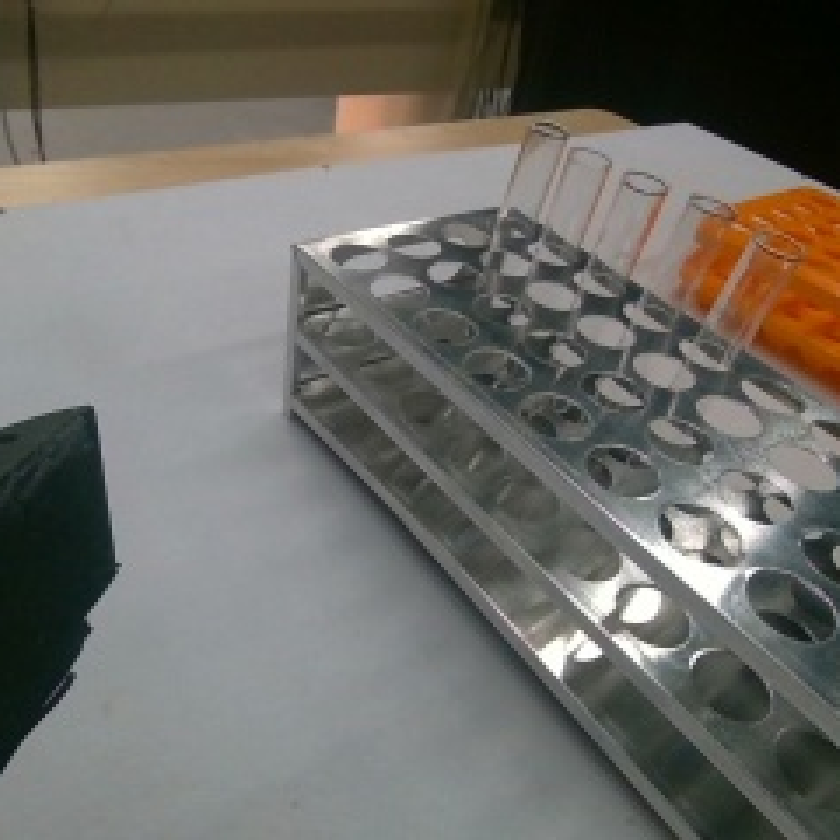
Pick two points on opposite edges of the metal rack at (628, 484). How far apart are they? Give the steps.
Real size ≈ 11.2 cm
Edge pixels: (547, 685), (839, 418)
Apparent size = √((839 − 547)² + (685 − 418)²) = 396 px
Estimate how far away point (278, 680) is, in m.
0.21
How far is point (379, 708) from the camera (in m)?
0.20
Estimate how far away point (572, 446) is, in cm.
18.8
